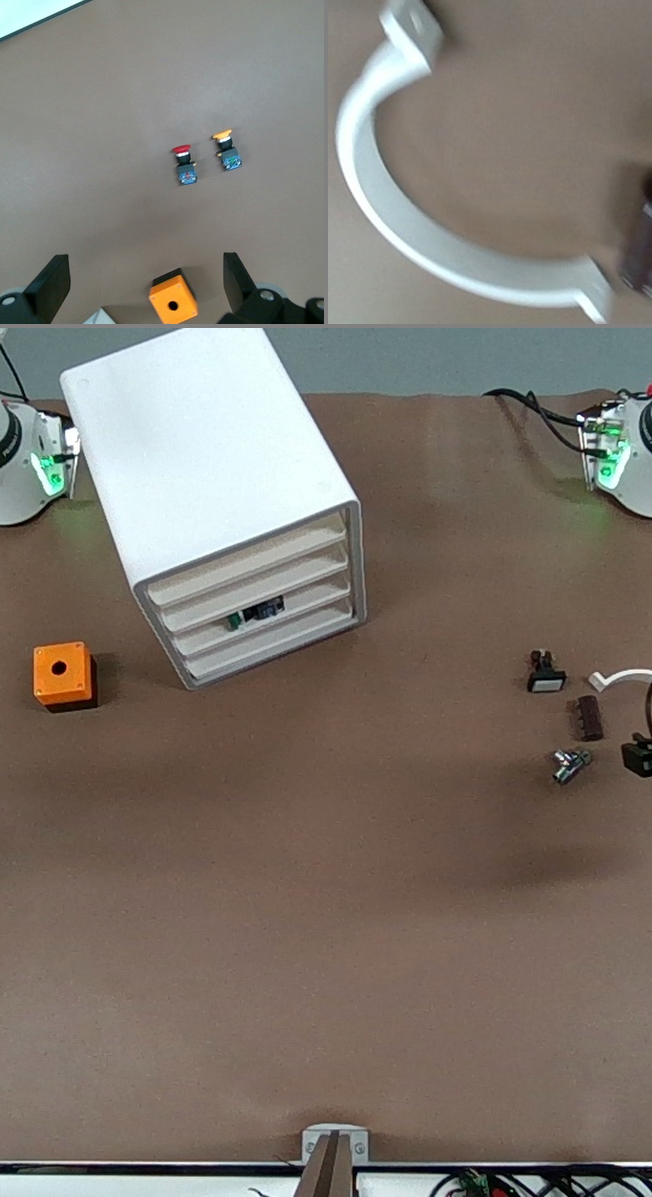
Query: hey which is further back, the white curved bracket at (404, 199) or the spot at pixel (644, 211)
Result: the white curved bracket at (404, 199)
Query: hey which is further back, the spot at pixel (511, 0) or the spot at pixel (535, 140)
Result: the spot at pixel (535, 140)
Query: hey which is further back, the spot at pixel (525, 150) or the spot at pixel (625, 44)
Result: the spot at pixel (525, 150)
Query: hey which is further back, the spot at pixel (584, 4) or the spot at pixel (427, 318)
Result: the spot at pixel (427, 318)
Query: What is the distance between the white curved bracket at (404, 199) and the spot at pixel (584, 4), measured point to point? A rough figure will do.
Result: 156 mm
